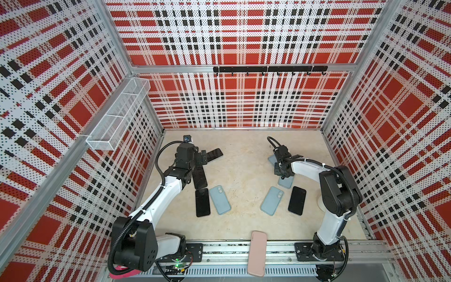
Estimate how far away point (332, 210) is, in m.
0.522
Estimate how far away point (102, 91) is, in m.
0.740
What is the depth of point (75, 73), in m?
0.611
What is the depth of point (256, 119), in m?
1.247
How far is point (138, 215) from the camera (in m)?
0.436
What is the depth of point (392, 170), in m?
0.735
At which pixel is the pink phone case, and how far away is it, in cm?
(257, 259), 71.8 cm
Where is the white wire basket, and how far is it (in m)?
(103, 136), 0.687 m
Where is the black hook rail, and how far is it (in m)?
(230, 69), 0.894 m
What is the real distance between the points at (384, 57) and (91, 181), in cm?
134.1
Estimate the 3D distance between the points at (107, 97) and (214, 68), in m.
0.512
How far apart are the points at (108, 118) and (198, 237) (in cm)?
65.0
